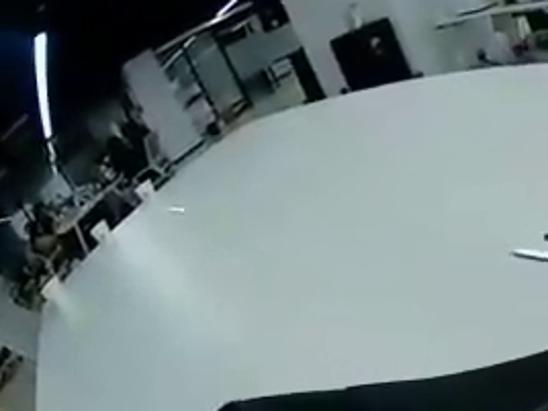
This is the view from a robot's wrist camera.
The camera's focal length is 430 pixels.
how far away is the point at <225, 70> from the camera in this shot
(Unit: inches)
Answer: 256.8in.
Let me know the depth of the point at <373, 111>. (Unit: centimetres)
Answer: That's 100.1cm.
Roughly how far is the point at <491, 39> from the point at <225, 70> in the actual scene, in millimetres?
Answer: Somewhere around 4596mm.
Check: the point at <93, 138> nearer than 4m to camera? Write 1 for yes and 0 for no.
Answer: 0
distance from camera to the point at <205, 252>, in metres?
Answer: It's roughly 0.751m from the lens.
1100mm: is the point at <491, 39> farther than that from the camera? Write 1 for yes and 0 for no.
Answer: 1
